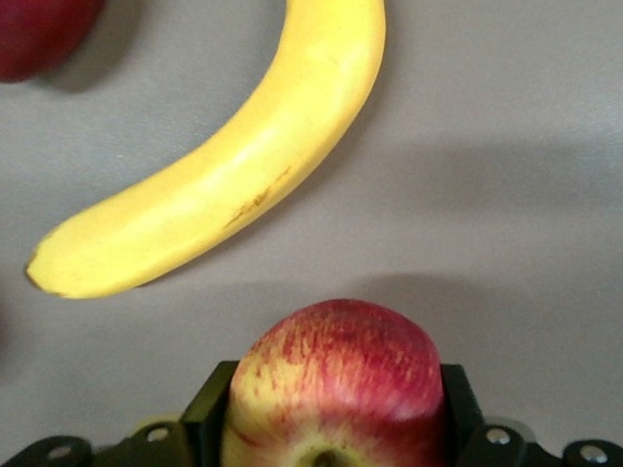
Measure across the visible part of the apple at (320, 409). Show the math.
Actual size ≈ 5.7 cm
Edges: (228, 409), (445, 409)
Apparent size = 445 - 228 = 217 px
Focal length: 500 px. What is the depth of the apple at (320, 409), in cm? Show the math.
Depth = focal length · actual size / apparent size = 500 · 5.7 / 217 = 13.1 cm
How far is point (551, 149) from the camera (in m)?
0.211
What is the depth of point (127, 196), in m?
0.183
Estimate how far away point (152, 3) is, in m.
0.209
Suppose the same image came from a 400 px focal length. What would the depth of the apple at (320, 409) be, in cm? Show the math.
Depth = focal length · actual size / apparent size = 400 · 5.7 / 217 = 10.5 cm
